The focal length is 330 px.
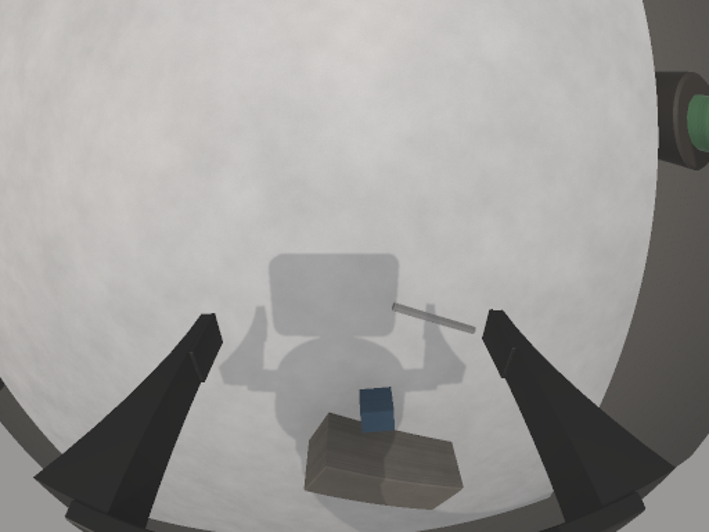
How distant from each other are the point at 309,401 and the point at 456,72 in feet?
0.940

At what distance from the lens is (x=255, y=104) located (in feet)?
0.586

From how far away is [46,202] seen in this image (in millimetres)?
196

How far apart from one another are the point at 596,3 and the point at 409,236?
238 mm

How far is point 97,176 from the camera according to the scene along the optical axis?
0.191 metres

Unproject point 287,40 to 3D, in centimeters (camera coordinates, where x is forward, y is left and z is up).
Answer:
(16.2, 4.0, 13.5)

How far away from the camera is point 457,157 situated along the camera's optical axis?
194 mm

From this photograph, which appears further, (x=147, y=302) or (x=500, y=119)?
(x=147, y=302)

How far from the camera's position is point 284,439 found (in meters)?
0.309

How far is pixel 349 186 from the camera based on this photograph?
20.2 cm

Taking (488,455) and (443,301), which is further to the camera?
(488,455)

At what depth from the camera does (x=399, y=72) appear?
17.2 cm

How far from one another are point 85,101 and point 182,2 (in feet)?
0.344

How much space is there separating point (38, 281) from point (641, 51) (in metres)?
0.598

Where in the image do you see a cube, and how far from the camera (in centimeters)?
[377, 409], 25.2 centimeters

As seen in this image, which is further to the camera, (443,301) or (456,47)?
(443,301)

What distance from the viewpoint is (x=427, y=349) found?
0.844 ft

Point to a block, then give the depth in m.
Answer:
(380, 466), 0.252 m

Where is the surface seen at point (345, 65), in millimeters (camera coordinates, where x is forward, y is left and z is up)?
(170, 5, 119)
